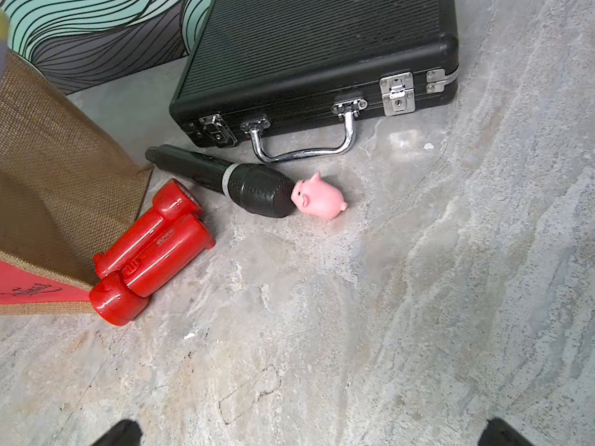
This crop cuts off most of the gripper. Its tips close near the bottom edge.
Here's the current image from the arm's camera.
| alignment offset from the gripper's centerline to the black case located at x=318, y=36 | 1.3 cm right, 11.0 cm up |
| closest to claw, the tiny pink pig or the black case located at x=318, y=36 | the tiny pink pig |
